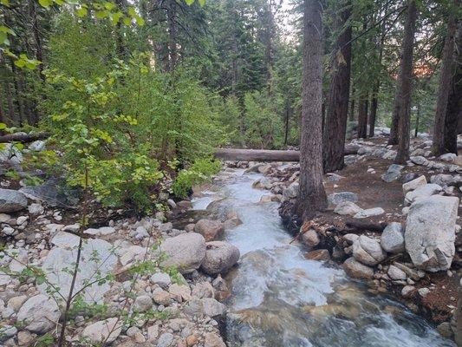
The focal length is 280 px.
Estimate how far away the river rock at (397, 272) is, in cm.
486.7
